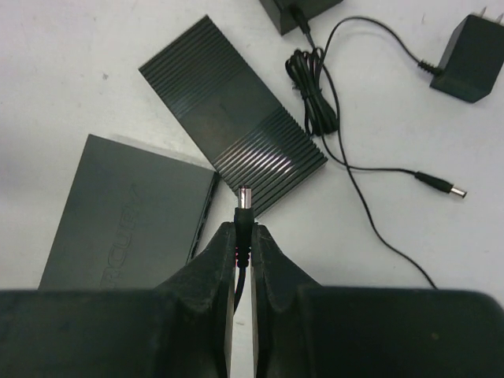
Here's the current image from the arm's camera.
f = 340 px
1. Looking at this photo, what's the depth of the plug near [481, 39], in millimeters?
231 millimeters, roughly.
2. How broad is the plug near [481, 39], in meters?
About 0.038 meters.
